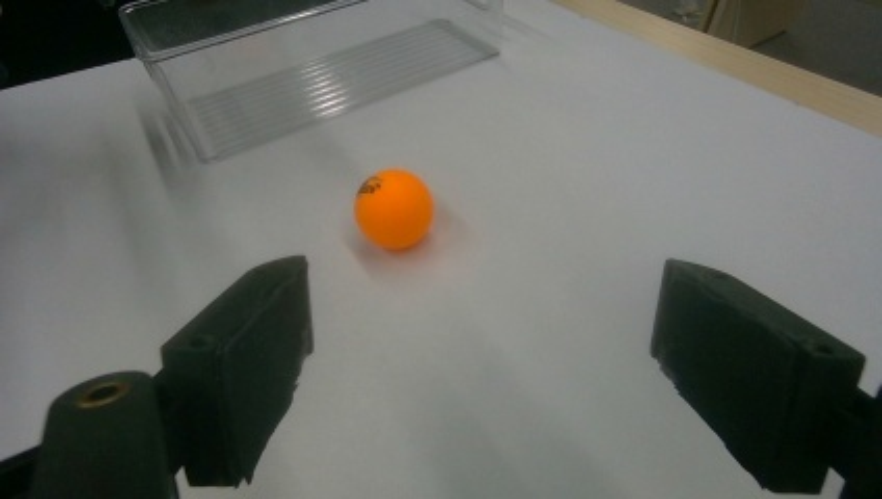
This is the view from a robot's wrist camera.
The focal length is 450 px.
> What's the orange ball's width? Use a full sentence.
To grasp the orange ball, the gripper must open about 38 millimetres.
